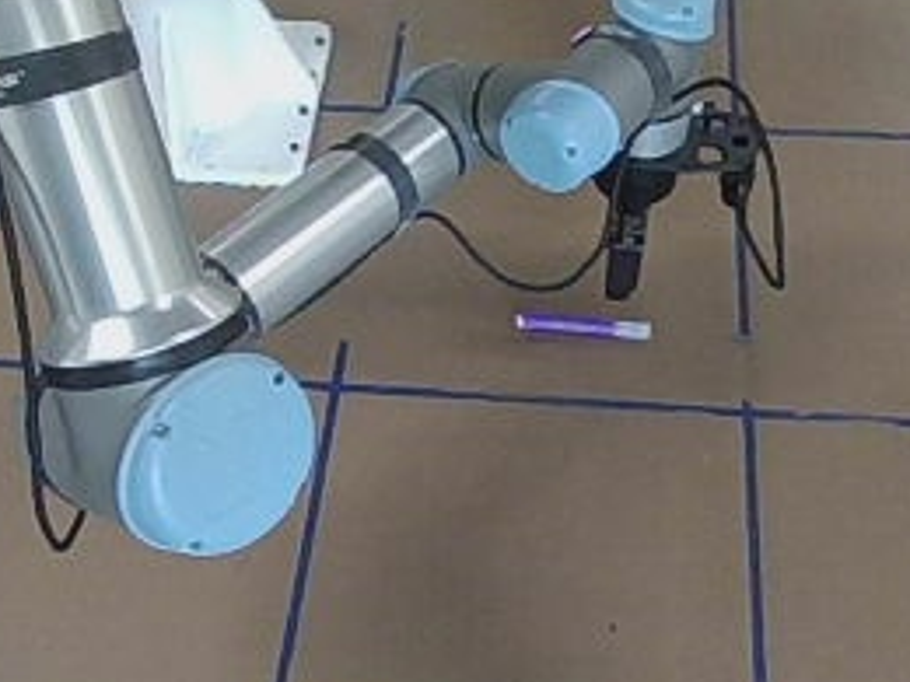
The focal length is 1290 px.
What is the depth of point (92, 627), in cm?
110.8
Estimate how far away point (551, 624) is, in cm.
110.9
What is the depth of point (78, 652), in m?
1.093
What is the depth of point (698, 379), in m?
1.263
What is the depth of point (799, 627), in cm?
110.8
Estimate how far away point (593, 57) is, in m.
0.925
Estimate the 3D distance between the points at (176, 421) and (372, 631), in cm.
46.7
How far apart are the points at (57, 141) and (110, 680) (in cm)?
56.8
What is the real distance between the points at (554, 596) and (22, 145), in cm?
62.4
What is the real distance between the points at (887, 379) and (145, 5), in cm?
83.6
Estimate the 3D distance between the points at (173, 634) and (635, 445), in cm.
45.1
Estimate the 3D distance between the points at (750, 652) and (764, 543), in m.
0.109
